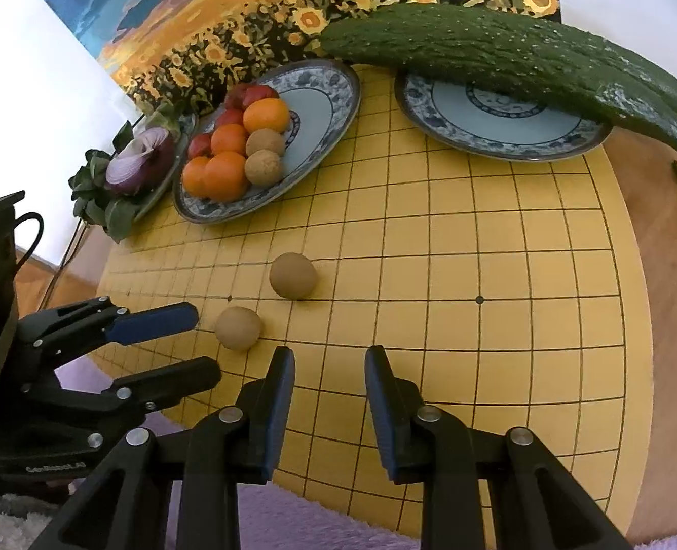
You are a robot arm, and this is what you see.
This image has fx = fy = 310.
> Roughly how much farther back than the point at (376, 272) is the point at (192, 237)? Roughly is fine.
Approx. 0.08 metres.
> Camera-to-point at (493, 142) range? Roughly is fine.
Approx. 0.14 metres.
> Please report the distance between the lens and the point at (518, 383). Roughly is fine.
Approx. 0.11 metres.
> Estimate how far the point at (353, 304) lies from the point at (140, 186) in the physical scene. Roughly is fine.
Approx. 0.25 metres.
